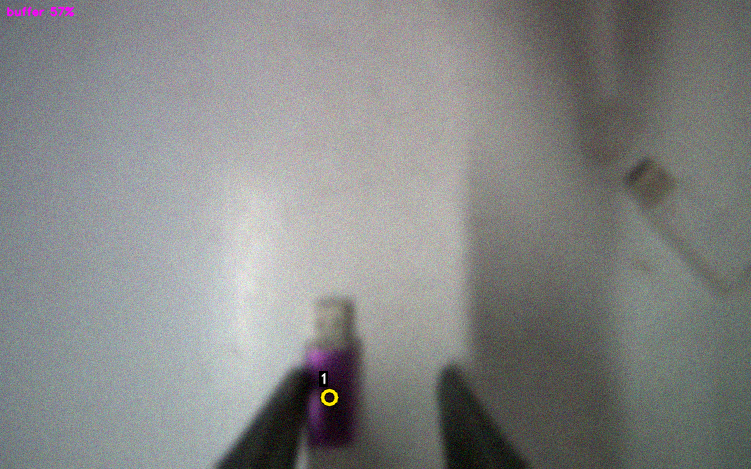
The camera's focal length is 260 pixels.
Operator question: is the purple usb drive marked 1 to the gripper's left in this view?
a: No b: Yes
b
